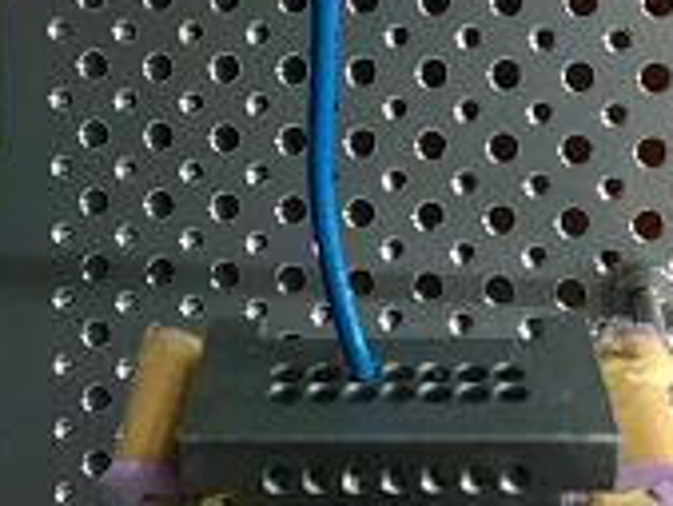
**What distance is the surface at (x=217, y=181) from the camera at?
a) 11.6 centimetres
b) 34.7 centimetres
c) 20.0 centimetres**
b

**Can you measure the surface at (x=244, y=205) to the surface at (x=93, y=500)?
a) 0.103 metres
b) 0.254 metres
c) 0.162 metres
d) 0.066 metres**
a

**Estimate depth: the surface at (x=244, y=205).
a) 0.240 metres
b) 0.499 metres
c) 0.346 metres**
c

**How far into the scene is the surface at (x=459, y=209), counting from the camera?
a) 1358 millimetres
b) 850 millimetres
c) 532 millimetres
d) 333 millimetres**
d

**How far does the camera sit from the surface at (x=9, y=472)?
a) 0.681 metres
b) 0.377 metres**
b

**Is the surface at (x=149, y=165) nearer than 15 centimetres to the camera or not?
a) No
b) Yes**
a

